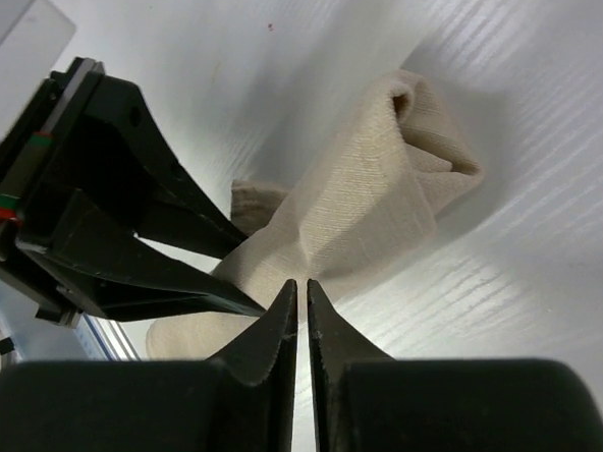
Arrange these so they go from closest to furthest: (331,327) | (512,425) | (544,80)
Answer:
(512,425) < (331,327) < (544,80)

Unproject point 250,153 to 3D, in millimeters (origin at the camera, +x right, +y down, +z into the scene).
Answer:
(-27, -39, 214)

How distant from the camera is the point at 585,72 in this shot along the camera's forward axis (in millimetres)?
114

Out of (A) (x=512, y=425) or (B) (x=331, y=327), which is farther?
(B) (x=331, y=327)

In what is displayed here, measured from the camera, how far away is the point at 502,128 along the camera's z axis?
13.3 centimetres

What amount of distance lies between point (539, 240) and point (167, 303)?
15.9 cm

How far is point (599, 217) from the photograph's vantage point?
0.122 metres

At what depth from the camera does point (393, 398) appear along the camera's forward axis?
3.2 cm

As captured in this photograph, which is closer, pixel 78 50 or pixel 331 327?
pixel 331 327

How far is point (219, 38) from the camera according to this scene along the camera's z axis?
0.669 feet

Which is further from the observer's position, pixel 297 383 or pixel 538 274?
pixel 538 274

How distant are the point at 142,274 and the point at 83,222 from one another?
31mm

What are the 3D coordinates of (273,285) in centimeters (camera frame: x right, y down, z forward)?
(-1.3, 2.7, 18.1)

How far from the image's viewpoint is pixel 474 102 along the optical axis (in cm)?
13.6

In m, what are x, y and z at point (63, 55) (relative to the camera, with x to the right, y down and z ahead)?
(-0.186, -0.133, 0.313)

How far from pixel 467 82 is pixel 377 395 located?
131 millimetres

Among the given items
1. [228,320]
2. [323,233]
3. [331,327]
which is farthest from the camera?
[228,320]

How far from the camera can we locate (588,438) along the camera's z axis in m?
0.030

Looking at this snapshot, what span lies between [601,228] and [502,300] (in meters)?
0.043

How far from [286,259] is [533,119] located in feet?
0.341

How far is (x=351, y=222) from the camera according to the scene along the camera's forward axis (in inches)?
5.57

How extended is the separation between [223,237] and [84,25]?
20.5 centimetres

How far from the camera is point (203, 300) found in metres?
0.184
